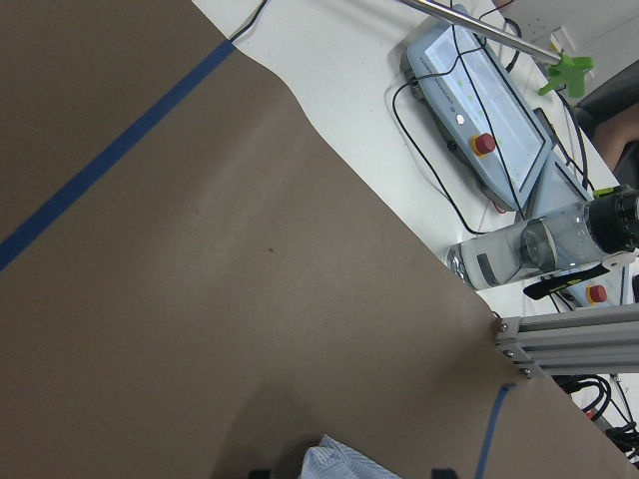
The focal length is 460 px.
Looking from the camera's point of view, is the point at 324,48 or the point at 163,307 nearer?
the point at 163,307

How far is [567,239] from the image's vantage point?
501 mm

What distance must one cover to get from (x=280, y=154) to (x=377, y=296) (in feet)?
0.465

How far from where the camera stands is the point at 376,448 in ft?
1.146

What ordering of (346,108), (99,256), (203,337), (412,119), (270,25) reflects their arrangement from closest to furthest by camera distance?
1. (99,256)
2. (203,337)
3. (270,25)
4. (346,108)
5. (412,119)

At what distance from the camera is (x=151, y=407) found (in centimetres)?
26.3

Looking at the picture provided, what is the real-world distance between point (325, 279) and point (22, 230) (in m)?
0.202

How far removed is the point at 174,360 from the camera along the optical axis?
276 millimetres

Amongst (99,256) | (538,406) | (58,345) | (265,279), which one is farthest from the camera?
(538,406)

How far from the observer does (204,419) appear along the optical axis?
0.278 meters

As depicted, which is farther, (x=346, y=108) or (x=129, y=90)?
(x=346, y=108)

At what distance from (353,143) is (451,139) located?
0.189 metres

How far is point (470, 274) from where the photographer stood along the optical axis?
604 mm

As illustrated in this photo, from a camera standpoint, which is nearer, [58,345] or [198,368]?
[58,345]

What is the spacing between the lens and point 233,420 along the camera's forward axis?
289 mm

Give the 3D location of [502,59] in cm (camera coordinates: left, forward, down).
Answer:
(-33.8, 85.9, -33.9)

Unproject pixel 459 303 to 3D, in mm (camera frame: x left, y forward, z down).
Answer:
(-135, 448, 59)

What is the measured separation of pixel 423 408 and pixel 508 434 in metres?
0.120

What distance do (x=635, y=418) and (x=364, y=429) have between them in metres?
0.739

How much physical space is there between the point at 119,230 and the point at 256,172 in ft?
0.358

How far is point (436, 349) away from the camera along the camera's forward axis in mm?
414

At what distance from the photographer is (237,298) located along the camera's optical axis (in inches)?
12.23

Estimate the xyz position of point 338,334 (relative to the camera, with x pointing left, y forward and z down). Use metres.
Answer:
(-0.014, 0.354, 0.071)
